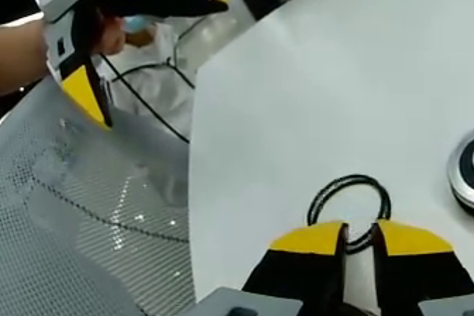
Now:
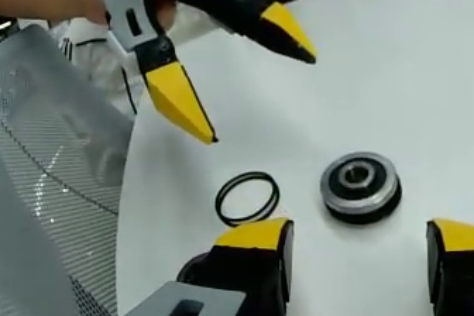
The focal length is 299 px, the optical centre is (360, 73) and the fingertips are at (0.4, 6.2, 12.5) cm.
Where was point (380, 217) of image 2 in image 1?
out of view
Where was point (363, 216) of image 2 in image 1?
out of view
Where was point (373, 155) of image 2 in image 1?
out of view
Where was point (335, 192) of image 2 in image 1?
[469, 184]
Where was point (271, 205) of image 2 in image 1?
[383, 211]
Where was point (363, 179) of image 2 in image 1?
out of view
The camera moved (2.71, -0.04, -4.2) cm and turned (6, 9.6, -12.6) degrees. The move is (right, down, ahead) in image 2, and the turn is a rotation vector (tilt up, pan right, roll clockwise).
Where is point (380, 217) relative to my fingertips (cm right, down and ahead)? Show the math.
In image 1: out of view, so can't triangulate
Depth ≈ 14.3 cm
Right of the camera ≈ 1.0 cm
Down from the camera ≈ 7.5 cm
Offset = (right, down, depth) - fingertips = (1.0, 7.5, 14.3) - (0.4, 6.2, 12.5) = (0.6, 1.3, 1.8) cm
Between the fingers? no
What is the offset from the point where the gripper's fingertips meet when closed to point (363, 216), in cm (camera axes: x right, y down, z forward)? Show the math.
In image 1: out of view, so can't triangulate
Depth ≈ 14.0 cm
Right of the camera ≈ 0.1 cm
Down from the camera ≈ 7.3 cm
Offset = (right, down, depth) - fingertips = (0.1, 7.3, 14.0) - (0.4, 6.2, 12.5) = (-0.3, 1.1, 1.5) cm
Between the fingers? maybe
